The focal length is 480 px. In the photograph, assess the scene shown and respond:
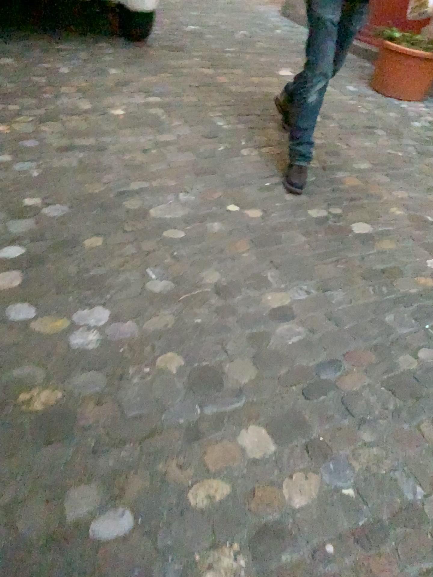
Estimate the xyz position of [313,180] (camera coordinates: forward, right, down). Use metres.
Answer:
(2.46, 0.50, -0.53)

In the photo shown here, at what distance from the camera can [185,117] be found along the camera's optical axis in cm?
286

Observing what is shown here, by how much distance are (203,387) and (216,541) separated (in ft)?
1.37

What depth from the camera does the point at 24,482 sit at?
3.59 feet

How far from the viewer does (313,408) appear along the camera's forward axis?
4.47 feet

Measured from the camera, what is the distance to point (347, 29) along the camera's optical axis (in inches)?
87.3

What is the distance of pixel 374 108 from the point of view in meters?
3.48

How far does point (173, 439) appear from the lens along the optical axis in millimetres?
1229

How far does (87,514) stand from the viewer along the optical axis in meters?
1.06

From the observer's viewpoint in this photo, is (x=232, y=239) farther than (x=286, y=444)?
Yes

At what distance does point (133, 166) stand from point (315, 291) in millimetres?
1101

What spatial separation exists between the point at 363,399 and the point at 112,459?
2.41 ft

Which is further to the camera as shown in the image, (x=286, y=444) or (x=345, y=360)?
(x=345, y=360)

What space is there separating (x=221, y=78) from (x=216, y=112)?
0.69 m

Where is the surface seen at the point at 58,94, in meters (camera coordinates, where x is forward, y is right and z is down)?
(2.87, -0.94, -1.13)

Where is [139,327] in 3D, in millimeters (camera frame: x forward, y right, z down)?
(1509, -239, 141)

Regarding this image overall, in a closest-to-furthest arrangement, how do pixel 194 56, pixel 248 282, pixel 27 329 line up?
pixel 27 329 → pixel 248 282 → pixel 194 56

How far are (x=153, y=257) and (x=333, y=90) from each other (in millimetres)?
2553

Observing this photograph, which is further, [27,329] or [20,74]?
[20,74]

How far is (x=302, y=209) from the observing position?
2.21 metres

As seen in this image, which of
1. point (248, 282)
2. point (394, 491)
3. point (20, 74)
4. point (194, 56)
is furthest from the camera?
point (194, 56)

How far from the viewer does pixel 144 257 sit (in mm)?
1777

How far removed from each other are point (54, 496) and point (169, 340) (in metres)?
0.55
